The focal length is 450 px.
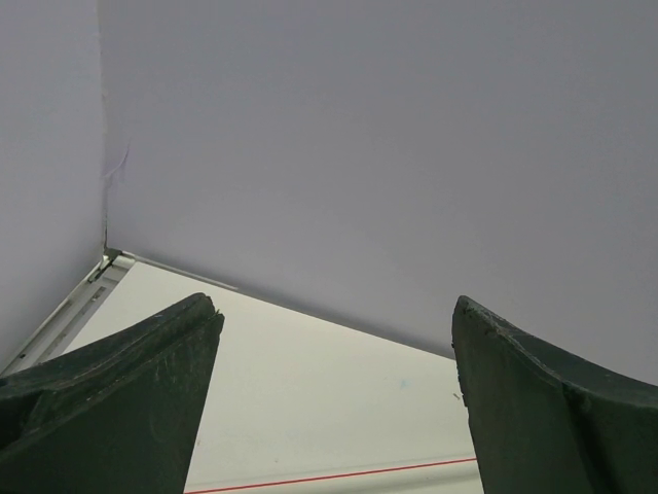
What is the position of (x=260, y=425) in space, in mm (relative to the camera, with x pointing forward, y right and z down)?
(538, -82, 215)

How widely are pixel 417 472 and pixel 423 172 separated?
369 millimetres

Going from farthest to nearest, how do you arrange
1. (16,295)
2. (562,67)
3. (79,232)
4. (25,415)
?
(79,232)
(16,295)
(562,67)
(25,415)

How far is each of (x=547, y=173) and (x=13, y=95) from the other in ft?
1.79

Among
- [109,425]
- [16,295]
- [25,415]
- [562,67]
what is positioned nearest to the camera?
[25,415]

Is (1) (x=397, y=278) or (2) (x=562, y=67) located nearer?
(2) (x=562, y=67)

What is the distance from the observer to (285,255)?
646 millimetres

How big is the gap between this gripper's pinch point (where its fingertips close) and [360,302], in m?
0.53

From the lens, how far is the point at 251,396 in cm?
56.3

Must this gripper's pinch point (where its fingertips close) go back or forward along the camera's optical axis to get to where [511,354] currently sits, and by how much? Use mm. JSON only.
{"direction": "back", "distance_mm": 58}

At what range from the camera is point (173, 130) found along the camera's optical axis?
560mm

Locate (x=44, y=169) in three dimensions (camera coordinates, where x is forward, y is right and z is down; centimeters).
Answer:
(49.4, -30.8, -8.4)

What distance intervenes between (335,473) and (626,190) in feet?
1.54

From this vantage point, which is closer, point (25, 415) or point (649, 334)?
point (25, 415)

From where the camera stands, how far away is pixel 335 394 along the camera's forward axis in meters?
0.60

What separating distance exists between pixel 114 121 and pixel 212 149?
12.8cm

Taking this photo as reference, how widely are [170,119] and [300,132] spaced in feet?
0.54

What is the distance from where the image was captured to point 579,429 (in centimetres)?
6.4

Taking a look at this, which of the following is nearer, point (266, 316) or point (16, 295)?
point (16, 295)

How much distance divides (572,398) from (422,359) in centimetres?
65.3

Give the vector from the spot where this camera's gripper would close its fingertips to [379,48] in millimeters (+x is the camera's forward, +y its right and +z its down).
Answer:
(306, 51, -220)

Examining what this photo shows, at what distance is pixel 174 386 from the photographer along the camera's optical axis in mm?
112

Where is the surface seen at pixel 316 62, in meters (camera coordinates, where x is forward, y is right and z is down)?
(0.476, -0.013, -0.196)

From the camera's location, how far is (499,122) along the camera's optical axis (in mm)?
477

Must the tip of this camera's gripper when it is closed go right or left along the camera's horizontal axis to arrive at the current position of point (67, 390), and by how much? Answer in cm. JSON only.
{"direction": "left", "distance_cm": 4.4}

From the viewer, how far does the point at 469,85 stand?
460 millimetres

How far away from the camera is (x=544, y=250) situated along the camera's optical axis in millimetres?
563
